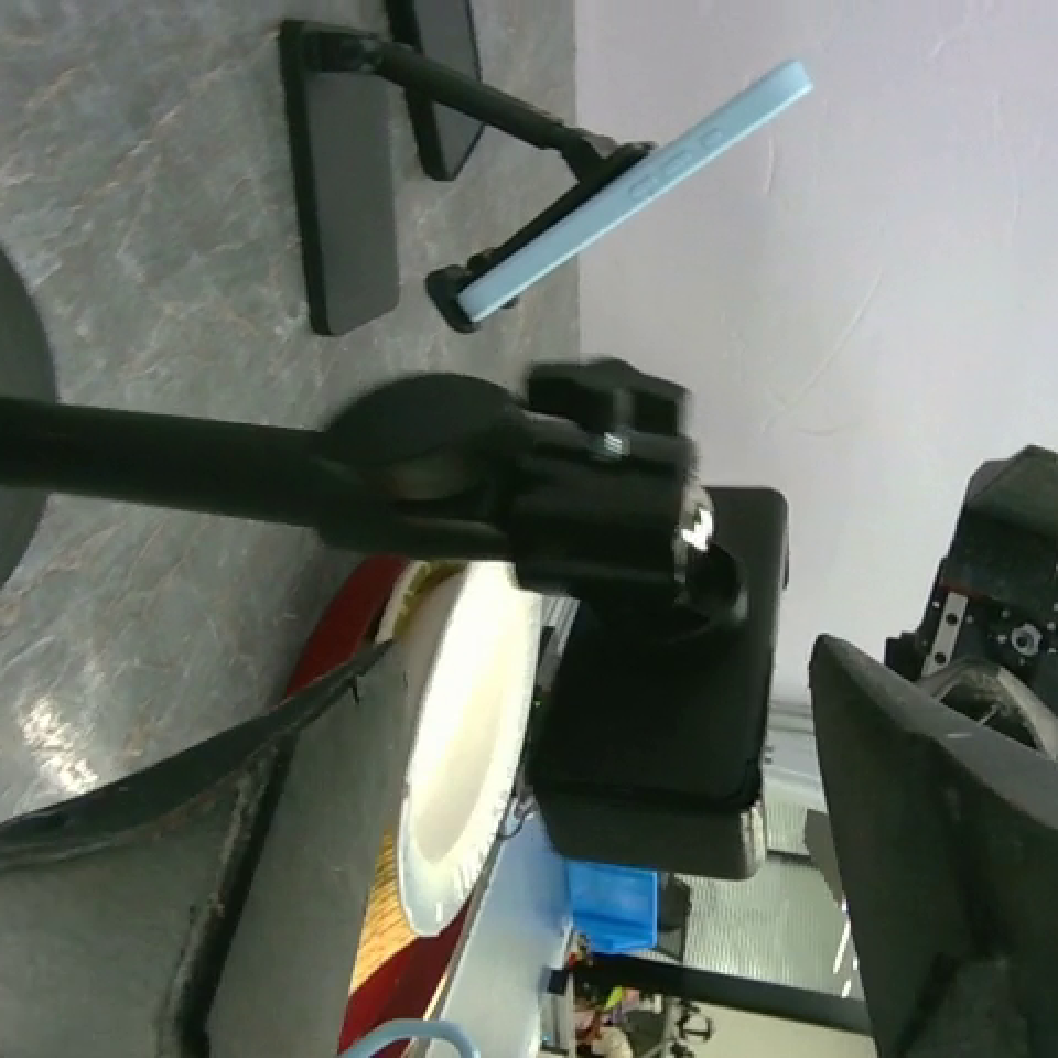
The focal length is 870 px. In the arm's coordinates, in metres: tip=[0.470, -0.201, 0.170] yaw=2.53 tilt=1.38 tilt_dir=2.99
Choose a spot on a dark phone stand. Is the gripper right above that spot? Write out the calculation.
Dark phone stand: pixel (336, 111)
Where the gripper would land: (606, 639)
Error right in the picture: about 0.213 m (measured parallel to the ground, though from here the point appears left of the landing spot)
Error up in the picture: about 0.091 m
Picture right, in the arm's axes = (cos(yaw), sin(yaw)) = (cos(2.53), sin(2.53)) = (-0.819, 0.574)
Picture up, in the arm's axes = (-sin(yaw), cos(yaw)) = (-0.574, -0.819)
Move = error right * picture right + error up * picture up = 0.213 * (-0.819, 0.574) + 0.091 * (-0.574, -0.819) = (-0.227, 0.048) m
Target = tip + move = (0.470, -0.201) + (-0.227, 0.048) = (0.243, -0.153) m
Distance to move = sqrt((-0.227)^2 + 0.048^2) = 0.232 m
Lined up (within 0.02 m)? 0.232 >= 0.02, so no
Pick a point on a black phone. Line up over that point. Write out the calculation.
Black phone: pixel (439, 38)
Where the gripper would land: (606, 639)
Error right in the picture: about 0.321 m (measured parallel to the ground, though from here the point appears left of the landing spot)
Error up in the picture: about 0.125 m
Picture right, in the arm's axes = (cos(yaw), sin(yaw)) = (cos(2.53), sin(2.53)) = (-0.819, 0.574)
Picture up, in the arm's axes = (-sin(yaw), cos(yaw)) = (-0.574, -0.819)
Move = error right * picture right + error up * picture up = 0.321 * (-0.819, 0.574) + 0.125 * (-0.574, -0.819) = (-0.335, 0.082) m
Target = tip + move = (0.470, -0.201) + (-0.335, 0.082) = (0.135, -0.119) m
Distance to move = sqrt((-0.335)^2 + 0.082^2) = 0.345 m
Lined up before moving (within 0.02 m)? 0.345 >= 0.02, so no
